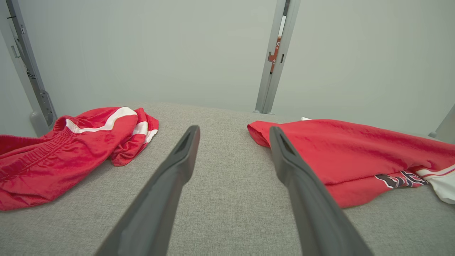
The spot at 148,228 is 14.5 centimetres above the table.
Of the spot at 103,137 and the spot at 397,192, the spot at 397,192 is lower.
